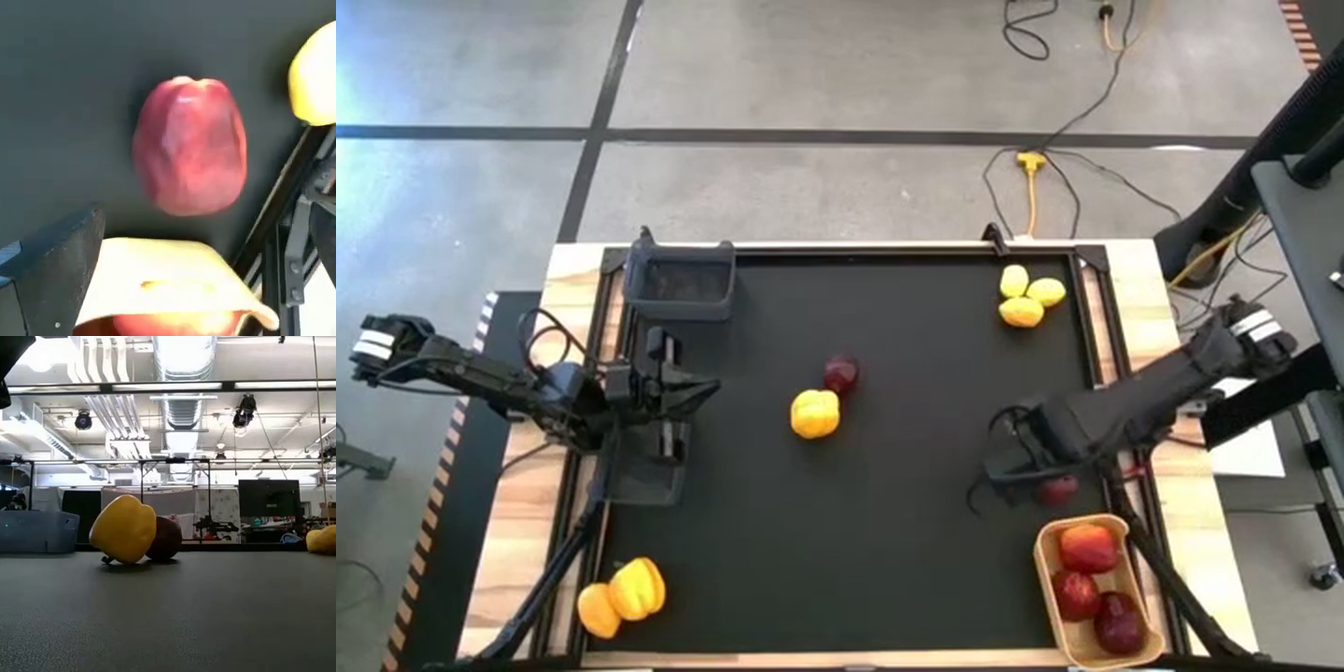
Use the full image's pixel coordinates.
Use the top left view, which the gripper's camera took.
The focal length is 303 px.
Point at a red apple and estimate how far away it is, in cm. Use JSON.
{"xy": [190, 144], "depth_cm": 15.4}
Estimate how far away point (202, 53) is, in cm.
18.5
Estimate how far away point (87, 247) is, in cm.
9.0
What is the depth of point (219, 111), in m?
0.155
